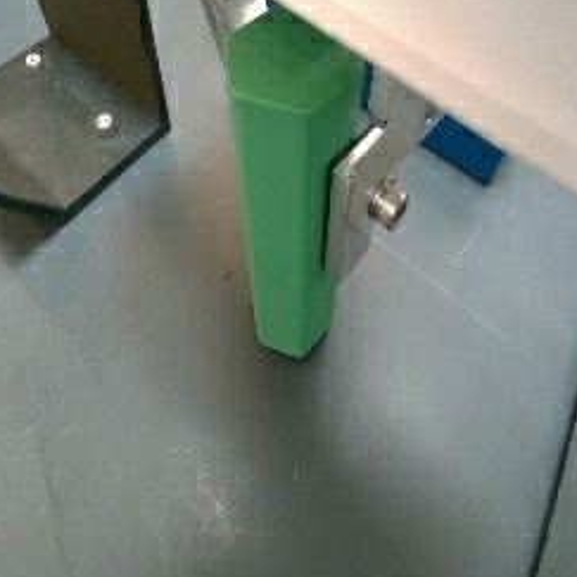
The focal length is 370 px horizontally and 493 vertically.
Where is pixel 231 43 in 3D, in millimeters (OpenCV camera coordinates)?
(-17, -55, 110)

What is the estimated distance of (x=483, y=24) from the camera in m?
0.063

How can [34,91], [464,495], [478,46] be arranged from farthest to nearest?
[34,91] → [464,495] → [478,46]

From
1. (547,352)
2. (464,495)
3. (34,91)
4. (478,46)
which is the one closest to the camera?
(478,46)

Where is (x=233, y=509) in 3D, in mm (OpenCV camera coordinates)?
(-22, 66, 148)

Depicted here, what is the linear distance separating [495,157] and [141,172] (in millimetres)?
212

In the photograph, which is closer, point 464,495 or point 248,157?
point 248,157

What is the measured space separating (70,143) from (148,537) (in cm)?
17.8

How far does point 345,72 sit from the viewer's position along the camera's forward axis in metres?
0.106

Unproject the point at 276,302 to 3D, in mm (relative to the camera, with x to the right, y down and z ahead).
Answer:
(-5, 4, 154)

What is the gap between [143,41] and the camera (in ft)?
0.655

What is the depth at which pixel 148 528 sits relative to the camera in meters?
0.143

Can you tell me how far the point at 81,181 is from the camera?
0.686ft

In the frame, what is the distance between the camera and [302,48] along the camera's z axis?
0.110 metres

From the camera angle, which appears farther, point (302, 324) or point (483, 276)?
point (483, 276)

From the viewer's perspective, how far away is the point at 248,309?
18.6 centimetres

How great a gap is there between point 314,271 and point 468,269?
106 mm

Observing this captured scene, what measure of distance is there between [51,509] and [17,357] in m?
0.058

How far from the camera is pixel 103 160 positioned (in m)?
0.217

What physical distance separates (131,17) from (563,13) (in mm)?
202

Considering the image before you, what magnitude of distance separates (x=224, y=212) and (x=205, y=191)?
18mm

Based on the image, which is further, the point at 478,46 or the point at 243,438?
the point at 243,438

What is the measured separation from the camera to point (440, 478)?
0.157m
